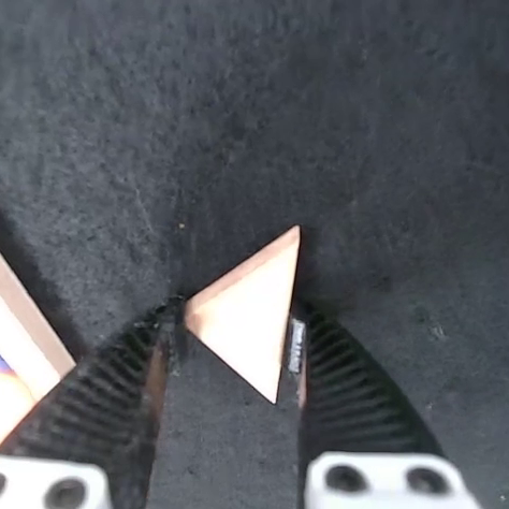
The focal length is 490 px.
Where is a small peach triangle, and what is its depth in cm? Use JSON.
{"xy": [247, 300], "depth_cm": 11.2}
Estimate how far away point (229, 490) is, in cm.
16.3
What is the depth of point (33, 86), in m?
0.09
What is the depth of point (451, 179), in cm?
10.1
